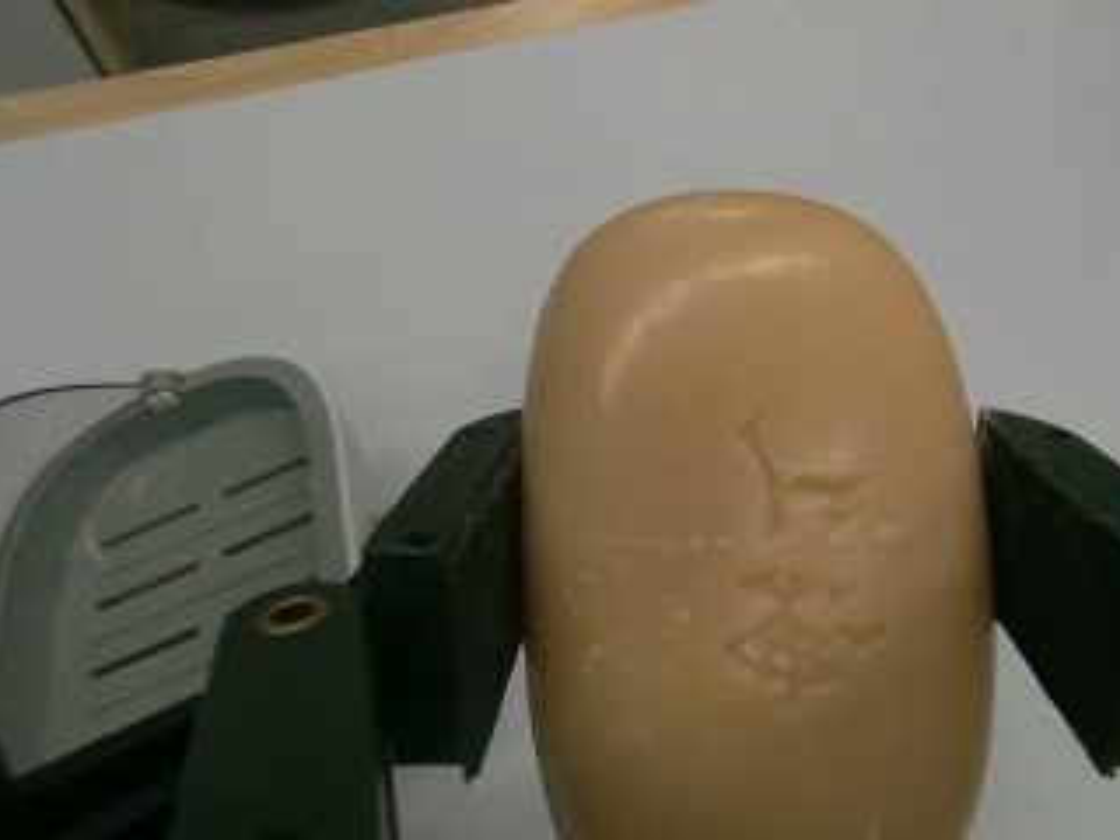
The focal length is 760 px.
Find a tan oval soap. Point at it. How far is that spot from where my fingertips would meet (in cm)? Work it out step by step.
Where the fingertips would meet: pixel (740, 470), depth ≈ 11.4 cm
Tan oval soap: pixel (761, 617), depth ≈ 7.8 cm
Ahead = object depth − fingertip depth = 7.8 − 11.4 = -3.6 cm
Right of the fingertips ≈ -0.1 cm
Down from the fingertips ≈ 1.3 cm
Total distance = √(ahead² + right² + down²) = √((-3.6)² + (-0.1)² + 1.3²) = 3.8 cm
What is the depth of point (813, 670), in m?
0.078
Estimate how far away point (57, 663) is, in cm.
16.9
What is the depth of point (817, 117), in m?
0.356
